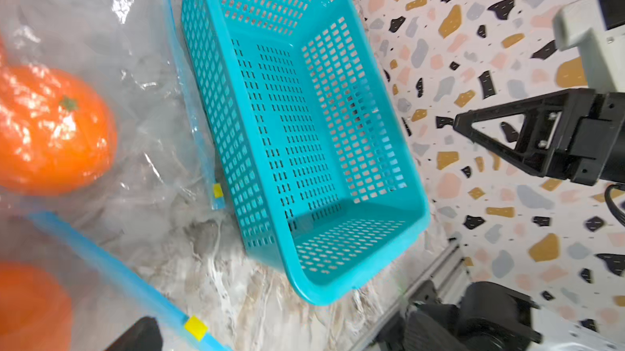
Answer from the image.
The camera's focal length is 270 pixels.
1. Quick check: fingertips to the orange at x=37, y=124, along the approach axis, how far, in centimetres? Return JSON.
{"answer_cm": 7.7}
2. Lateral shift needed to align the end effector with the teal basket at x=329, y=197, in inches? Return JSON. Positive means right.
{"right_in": 2.6}
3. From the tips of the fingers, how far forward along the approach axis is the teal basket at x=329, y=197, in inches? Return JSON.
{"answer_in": 10.8}
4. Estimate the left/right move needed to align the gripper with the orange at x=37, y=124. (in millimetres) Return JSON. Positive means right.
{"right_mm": -131}
